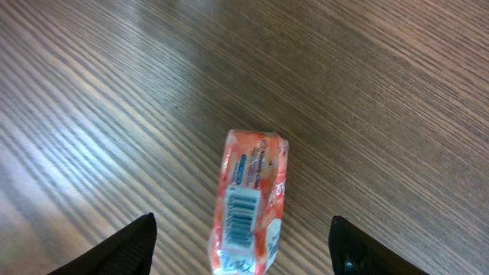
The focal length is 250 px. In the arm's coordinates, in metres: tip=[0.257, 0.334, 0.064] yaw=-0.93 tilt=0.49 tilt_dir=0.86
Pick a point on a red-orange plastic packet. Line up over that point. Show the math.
Red-orange plastic packet: at (245, 234)
Going straight down, the gripper lands at: (247, 211)
Gap right in the picture ≈ -0.001 m
Gap up in the picture ≈ -0.011 m
Picture right, in the arm's axes = (cos(yaw), sin(yaw)) = (cos(-0.93), sin(-0.93)) = (0.598, -0.802)
Picture up, in the arm's axes = (-sin(yaw), cos(yaw)) = (0.802, 0.598)
Move = gap right × picture right + gap up × picture up = -0.001 × (0.598, -0.802) + (-0.011) × (0.802, 0.598) = (-0.009, -0.006) m
Goal = tip + move = (0.257, 0.334) + (-0.009, -0.006) = (0.248, 0.328) m
Distance to move = √((-0.009)² + (-0.006)²) = 0.011 m
Already lined up (within 0.02 m)? 0.011 < 0.02, so yes
